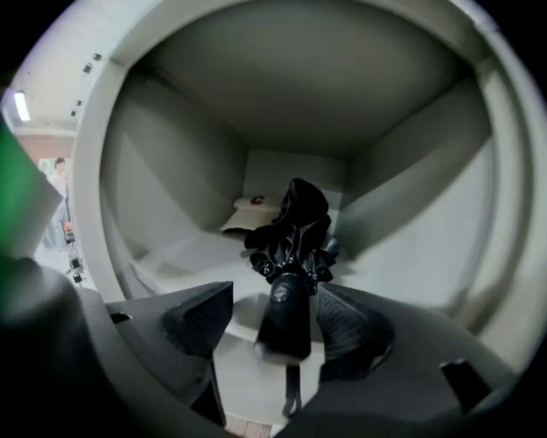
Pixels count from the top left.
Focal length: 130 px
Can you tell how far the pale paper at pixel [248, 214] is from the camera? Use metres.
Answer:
0.294
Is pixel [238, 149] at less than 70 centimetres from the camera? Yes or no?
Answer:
yes
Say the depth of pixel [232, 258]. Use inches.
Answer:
7.2
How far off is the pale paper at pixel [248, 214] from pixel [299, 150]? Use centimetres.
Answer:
23.7
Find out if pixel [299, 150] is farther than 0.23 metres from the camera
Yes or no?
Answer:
yes
